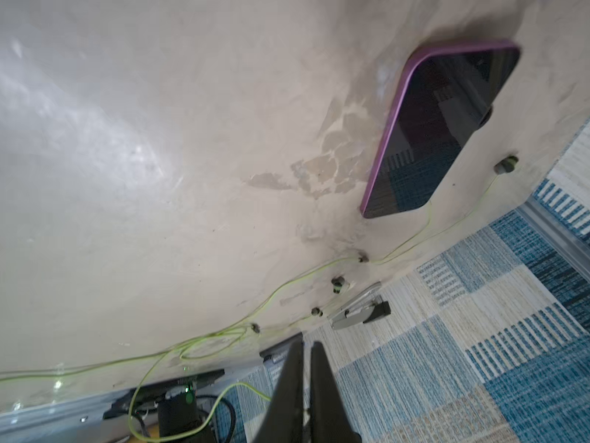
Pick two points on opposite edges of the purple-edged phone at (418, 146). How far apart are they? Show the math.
Actual size ≈ 14.7 cm
Opposite edges: (384, 216), (472, 41)
Size in the image = √((472 − 384)² + (216 − 41)²) = 196 px
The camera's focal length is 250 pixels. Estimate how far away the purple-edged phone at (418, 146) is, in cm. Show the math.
Distance from the camera = focal length × actual size ÷ size in the image = 250 × 14.7 ÷ 196 = 18.8 cm
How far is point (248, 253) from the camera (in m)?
0.209
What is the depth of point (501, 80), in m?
0.166
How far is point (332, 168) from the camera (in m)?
0.172
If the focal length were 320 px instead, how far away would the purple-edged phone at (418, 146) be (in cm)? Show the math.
Distance from the camera = focal length × actual size ÷ size in the image = 320 × 14.7 ÷ 196 = 24.0 cm
